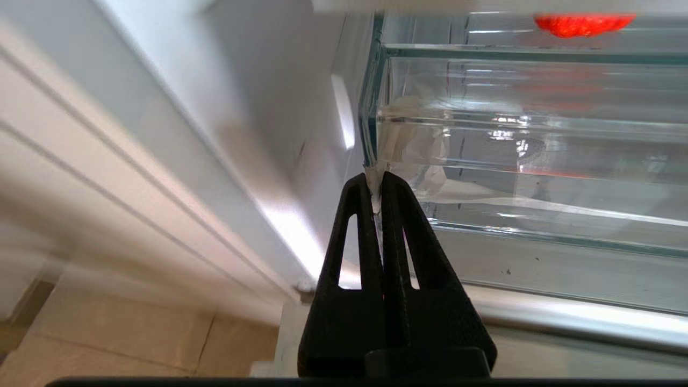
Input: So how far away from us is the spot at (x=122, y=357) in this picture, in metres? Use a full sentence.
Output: The spot at (x=122, y=357) sits 0.994 metres from the camera.
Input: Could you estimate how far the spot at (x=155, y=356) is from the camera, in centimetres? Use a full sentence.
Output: Looking through the camera, the spot at (x=155, y=356) is about 97.8 centimetres away.
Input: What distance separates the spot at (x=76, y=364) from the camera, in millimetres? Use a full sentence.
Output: The distance from the camera to the spot at (x=76, y=364) is 995 millimetres.
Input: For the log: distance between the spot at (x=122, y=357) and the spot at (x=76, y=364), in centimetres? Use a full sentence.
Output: The 3D distance between the spot at (x=122, y=357) and the spot at (x=76, y=364) comes to 13.8 centimetres.
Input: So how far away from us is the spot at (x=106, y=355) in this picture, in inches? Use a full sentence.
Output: The camera is separated from the spot at (x=106, y=355) by 39.6 inches.
